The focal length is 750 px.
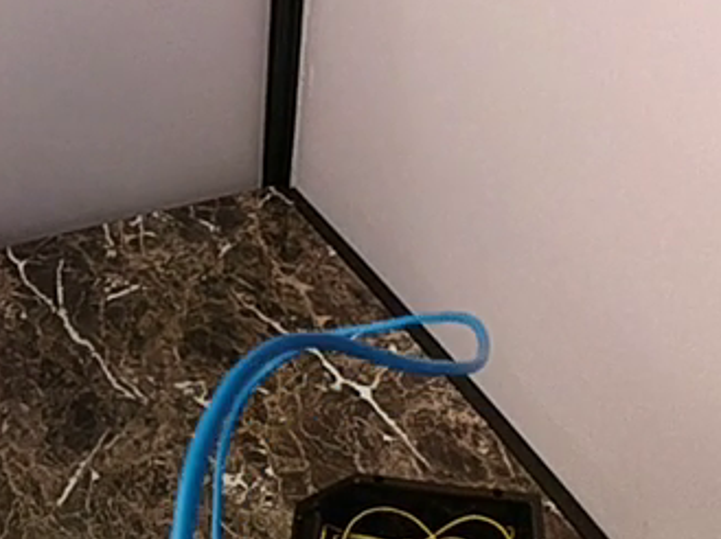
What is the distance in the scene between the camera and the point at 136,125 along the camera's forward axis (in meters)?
0.862

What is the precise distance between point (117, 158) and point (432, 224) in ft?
1.294

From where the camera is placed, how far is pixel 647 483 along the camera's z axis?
22.64 inches

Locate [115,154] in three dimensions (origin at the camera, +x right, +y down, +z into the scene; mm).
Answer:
(-295, -141, 867)

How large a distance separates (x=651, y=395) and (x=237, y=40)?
2.030 feet

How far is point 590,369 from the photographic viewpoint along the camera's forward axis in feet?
1.999

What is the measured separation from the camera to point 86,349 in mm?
687

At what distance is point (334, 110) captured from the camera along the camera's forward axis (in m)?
0.872

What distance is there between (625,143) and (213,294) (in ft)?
1.463

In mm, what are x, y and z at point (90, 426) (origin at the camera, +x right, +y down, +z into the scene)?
(-232, 138, 614)

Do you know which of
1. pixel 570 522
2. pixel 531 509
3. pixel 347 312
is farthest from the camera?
pixel 347 312

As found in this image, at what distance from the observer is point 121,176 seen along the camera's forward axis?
89.1 cm

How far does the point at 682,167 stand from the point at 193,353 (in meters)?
0.466

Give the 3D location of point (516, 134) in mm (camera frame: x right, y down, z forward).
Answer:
(134, -113, 626)

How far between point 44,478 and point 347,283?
390 millimetres

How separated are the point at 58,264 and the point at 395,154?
388 mm

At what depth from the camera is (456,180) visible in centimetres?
70.9

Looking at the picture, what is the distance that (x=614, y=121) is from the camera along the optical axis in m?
0.533

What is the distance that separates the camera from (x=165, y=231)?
85.5 centimetres

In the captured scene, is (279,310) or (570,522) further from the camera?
(279,310)

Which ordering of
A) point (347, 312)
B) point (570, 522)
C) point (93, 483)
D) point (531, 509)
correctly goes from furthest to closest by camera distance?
point (347, 312) → point (570, 522) → point (93, 483) → point (531, 509)

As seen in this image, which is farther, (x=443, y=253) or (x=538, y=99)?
(x=443, y=253)
